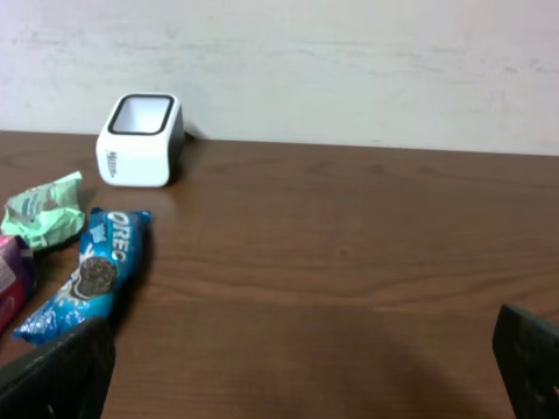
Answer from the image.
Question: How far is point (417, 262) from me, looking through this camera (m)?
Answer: 0.362 m

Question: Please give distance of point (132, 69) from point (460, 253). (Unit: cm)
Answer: 51.0 cm

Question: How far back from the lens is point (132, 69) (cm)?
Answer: 56.5 cm

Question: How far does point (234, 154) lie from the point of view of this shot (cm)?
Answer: 56.7 cm

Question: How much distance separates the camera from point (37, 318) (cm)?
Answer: 27.0 cm

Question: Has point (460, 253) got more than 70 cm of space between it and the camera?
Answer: no

